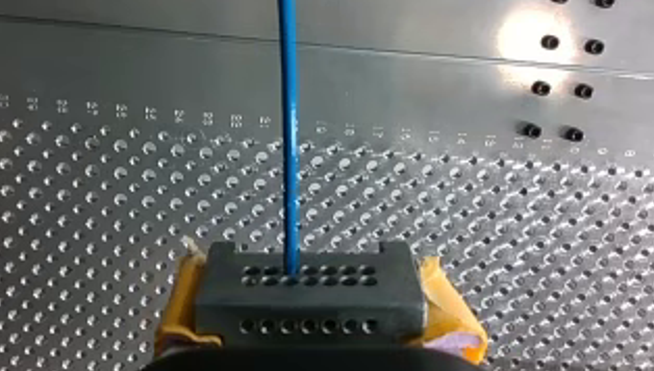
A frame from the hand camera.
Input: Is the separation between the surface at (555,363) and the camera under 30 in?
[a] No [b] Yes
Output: [b]
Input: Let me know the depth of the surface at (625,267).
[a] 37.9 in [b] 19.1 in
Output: [b]
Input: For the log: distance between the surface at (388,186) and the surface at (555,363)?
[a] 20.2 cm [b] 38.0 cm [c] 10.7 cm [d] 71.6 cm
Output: [a]
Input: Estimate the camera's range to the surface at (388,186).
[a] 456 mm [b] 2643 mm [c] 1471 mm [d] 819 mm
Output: [a]
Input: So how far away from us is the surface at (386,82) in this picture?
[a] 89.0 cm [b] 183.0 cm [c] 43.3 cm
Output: [c]
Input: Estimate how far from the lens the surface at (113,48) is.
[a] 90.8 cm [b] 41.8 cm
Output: [b]
